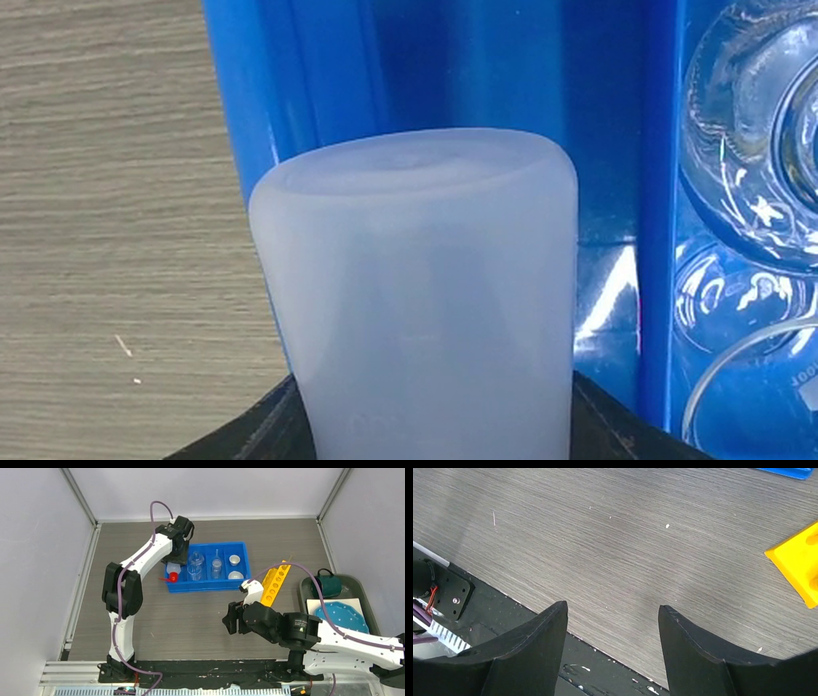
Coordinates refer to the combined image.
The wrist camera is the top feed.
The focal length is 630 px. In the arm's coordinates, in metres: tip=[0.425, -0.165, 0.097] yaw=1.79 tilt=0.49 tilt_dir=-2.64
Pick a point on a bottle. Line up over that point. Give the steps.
Bottle: pixel (423, 378)
Where the gripper would land: (444, 379)
Gap right in the picture ≈ 0.003 m
Gap up in the picture ≈ 0.024 m
Picture right, in the arm's axes = (cos(yaw), sin(yaw)) = (cos(1.79), sin(1.79)) = (-0.217, 0.976)
Picture up, in the arm's axes = (-sin(yaw), cos(yaw)) = (-0.976, -0.217)
Move = gap right × picture right + gap up × picture up = 0.003 × (-0.217, 0.976) + 0.024 × (-0.976, -0.217) = (-0.024, -0.002) m
New position = tip + move = (0.425, -0.165) + (-0.024, -0.002) = (0.401, -0.167) m
Distance to move = √((-0.024)² + (-0.002)²) = 0.024 m
Lined up already (within 0.02 m)? 0.024 ≥ 0.02, so no
